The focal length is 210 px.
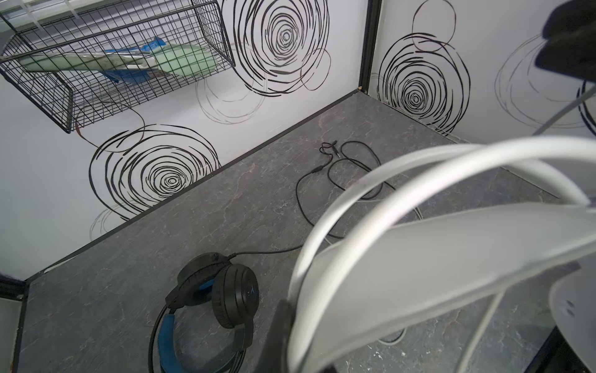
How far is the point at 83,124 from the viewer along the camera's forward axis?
17.48 inches

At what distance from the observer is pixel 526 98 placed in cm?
47.4

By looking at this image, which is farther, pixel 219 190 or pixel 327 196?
pixel 219 190

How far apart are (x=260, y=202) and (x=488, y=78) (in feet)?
2.114

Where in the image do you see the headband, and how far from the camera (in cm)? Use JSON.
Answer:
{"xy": [167, 345], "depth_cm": 37.8}

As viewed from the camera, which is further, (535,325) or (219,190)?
(219,190)

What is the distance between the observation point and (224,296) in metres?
0.343

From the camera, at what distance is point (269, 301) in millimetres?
420

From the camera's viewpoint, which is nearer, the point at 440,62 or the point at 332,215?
the point at 332,215

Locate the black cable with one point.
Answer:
(318, 168)

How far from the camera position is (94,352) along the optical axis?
0.409 metres

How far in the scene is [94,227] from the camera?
1.890 feet

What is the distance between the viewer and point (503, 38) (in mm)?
458

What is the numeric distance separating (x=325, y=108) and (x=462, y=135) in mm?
439

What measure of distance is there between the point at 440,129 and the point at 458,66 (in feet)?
0.581

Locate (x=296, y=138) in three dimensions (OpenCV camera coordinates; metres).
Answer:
(0.003, -0.159, 0.691)

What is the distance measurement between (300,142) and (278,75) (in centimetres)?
19.7

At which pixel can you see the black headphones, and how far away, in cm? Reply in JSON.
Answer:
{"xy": [219, 297], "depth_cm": 34.3}

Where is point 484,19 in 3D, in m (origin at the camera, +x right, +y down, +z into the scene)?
(0.427, -0.360, 0.469)

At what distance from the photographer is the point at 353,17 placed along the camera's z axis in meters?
0.648
